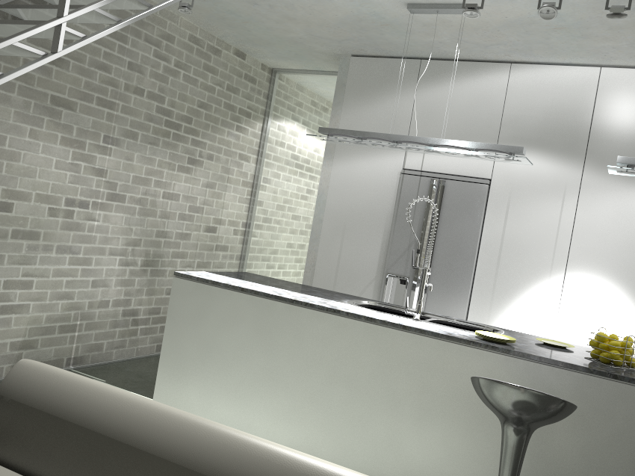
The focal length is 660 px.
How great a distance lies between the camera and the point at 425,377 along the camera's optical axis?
359 cm

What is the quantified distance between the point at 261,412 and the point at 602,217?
115 inches

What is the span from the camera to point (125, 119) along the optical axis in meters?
5.25

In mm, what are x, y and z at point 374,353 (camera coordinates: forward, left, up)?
(3718, -319, -647)

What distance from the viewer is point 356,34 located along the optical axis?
209 inches

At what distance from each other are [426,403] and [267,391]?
98cm

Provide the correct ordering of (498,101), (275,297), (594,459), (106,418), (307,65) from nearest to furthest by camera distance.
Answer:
1. (106,418)
2. (594,459)
3. (275,297)
4. (498,101)
5. (307,65)

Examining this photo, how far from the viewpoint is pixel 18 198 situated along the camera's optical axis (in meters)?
4.47

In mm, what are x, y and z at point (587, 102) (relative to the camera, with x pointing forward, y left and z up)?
(5088, -2068, 1042)

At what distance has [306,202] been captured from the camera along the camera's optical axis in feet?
22.4

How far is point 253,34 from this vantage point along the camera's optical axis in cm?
585

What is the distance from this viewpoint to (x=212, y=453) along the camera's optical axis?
2176 millimetres

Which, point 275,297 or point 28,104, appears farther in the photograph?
point 28,104

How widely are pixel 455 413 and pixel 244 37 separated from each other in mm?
3965

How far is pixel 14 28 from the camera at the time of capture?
12.1ft

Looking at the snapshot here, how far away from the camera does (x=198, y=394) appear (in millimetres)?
4213

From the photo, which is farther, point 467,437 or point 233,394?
point 233,394

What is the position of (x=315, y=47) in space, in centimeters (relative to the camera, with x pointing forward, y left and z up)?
(593, 2, 171)

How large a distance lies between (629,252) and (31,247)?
4.32m

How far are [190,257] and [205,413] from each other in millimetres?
2375

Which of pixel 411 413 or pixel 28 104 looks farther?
pixel 28 104

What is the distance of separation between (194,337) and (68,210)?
149cm

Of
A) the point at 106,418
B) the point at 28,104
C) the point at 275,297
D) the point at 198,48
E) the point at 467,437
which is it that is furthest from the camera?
the point at 198,48
